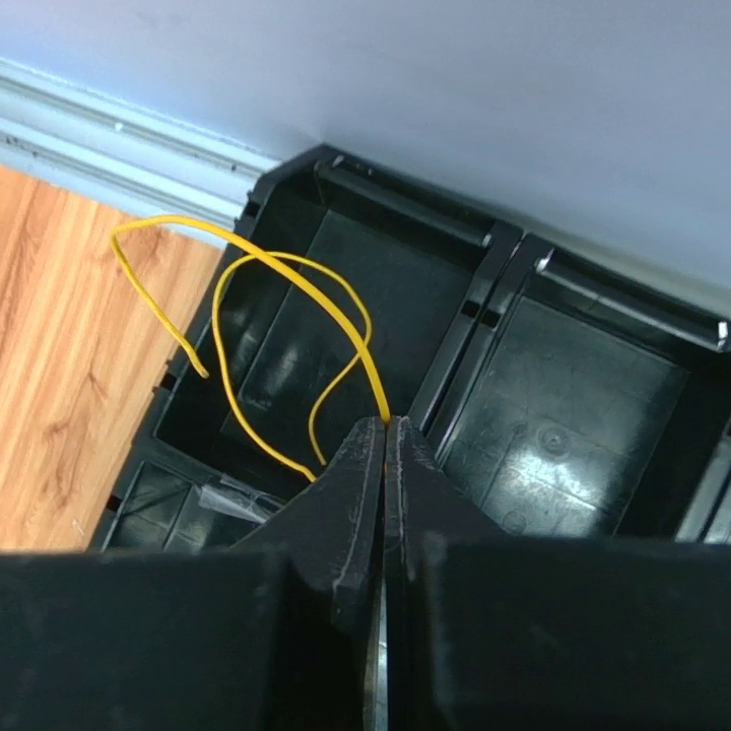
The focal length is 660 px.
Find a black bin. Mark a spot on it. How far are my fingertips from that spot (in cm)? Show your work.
Where the fingertips would meet: pixel (380, 438), depth ≈ 14.9 cm
Black bin: pixel (592, 427), depth ≈ 35.3 cm
Ahead = object depth - fingertip depth = 35.3 - 14.9 = 20.4 cm
Right of the fingertips ≈ 11.3 cm
Down from the fingertips ≈ 1.8 cm
Distance = sqrt(ahead^2 + right^2 + down^2) = sqrt(20.4^2 + 11.3^2 + 1.8^2) = 23.4 cm
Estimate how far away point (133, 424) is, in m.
0.393
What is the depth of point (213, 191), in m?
0.413
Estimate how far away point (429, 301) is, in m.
0.364
